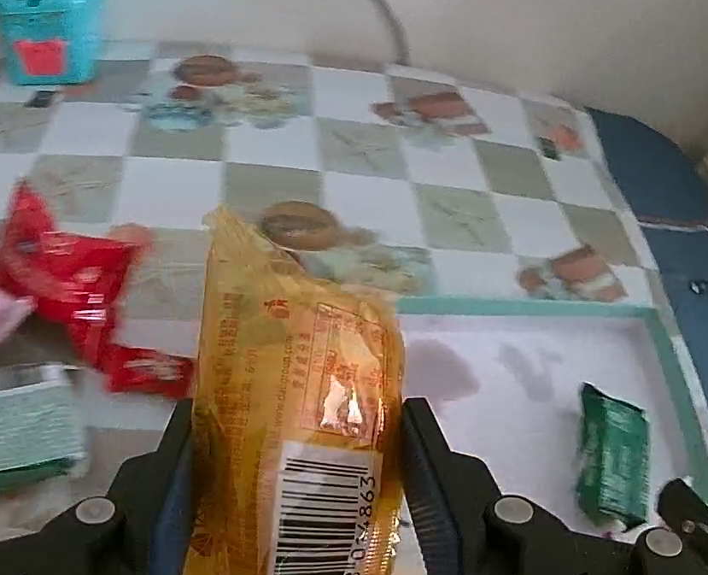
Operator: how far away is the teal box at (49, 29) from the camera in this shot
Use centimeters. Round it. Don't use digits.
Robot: thirty centimetres
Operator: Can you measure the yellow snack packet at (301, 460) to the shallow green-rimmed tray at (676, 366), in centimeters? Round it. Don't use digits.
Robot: thirty-two centimetres
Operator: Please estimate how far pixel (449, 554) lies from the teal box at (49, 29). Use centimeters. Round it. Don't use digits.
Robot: forty centimetres
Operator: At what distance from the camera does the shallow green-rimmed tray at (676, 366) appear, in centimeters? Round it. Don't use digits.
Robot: thirty-one centimetres
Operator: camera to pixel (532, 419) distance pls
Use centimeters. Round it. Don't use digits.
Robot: twenty-nine centimetres
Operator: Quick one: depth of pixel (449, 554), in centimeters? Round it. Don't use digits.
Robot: eight centimetres
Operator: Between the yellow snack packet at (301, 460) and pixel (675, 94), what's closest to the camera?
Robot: the yellow snack packet at (301, 460)
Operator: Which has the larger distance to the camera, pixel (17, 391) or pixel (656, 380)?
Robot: pixel (656, 380)
